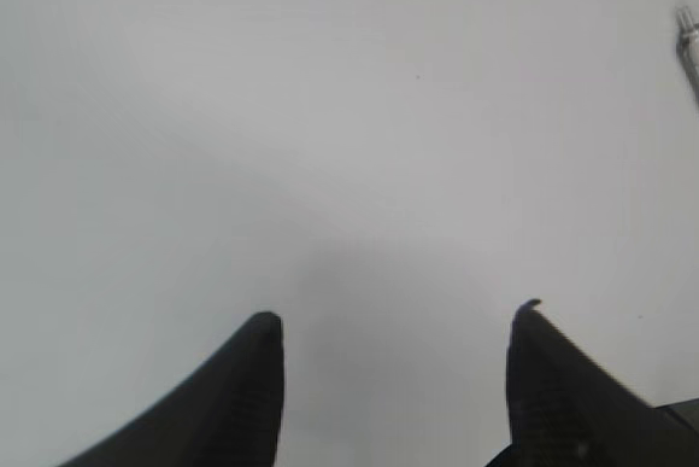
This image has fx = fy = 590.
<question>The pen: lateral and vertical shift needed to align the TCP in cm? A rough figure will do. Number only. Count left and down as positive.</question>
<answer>[-16, -3]</answer>
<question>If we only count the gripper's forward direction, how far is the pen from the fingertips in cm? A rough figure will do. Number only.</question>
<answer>22</answer>
